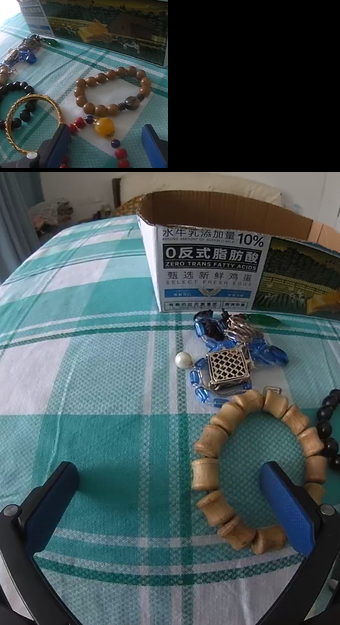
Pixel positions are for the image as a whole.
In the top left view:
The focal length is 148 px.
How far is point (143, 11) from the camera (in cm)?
12.2
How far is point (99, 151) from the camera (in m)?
0.119
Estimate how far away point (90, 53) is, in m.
0.198
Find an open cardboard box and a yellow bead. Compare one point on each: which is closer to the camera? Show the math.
Open cardboard box: pixel (107, 24), depth ≈ 15.8 cm
Yellow bead: pixel (105, 127), depth ≈ 11.9 cm
Depths: 11.9 < 15.8
Closer: yellow bead
